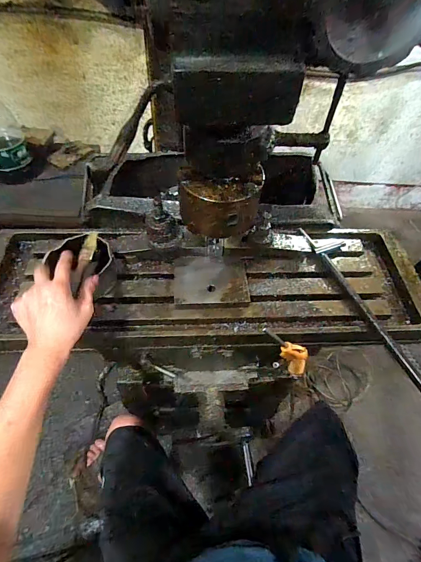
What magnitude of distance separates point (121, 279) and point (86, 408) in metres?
0.90

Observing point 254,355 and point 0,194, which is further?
point 0,194

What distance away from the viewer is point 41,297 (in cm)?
38.6

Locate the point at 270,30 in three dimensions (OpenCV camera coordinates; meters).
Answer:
(0.050, -0.211, 0.267)

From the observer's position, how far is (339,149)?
66.44 inches

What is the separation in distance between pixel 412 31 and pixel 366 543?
56.31 inches

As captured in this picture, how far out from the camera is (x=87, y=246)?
0.53 metres

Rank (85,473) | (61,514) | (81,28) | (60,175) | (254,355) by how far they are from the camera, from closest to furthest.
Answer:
1. (254,355)
2. (85,473)
3. (61,514)
4. (81,28)
5. (60,175)

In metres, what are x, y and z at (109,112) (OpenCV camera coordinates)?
(-0.493, -0.828, 1.553)

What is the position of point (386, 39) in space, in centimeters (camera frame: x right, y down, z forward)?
(14.0, -19.2, 25.1)

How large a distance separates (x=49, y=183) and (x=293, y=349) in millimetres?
1382

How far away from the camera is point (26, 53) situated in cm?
133.4

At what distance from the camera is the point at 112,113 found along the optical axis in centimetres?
156.1

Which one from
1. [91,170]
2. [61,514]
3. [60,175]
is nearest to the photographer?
[91,170]

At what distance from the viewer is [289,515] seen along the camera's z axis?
51.4 cm

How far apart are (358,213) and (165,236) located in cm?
185.9

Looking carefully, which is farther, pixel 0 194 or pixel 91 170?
pixel 0 194

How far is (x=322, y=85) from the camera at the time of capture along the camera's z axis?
1.39m

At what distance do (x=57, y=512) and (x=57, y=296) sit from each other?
107.6cm

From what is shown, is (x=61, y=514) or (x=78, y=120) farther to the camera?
(x=78, y=120)

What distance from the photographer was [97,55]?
4.329 feet

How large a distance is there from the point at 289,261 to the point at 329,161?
1.38 m

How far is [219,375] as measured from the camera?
0.64m
